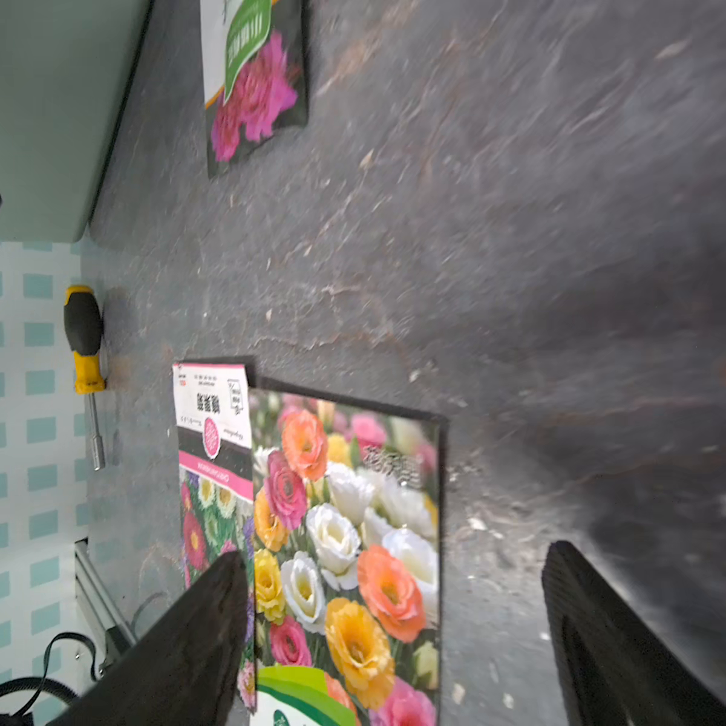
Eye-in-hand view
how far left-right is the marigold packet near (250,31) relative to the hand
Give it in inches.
Left by 2.8 inches
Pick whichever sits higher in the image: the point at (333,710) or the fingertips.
The fingertips
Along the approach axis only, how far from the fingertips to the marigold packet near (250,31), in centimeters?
17.8 centimeters
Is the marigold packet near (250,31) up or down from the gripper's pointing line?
Up
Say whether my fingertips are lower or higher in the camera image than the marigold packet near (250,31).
Lower
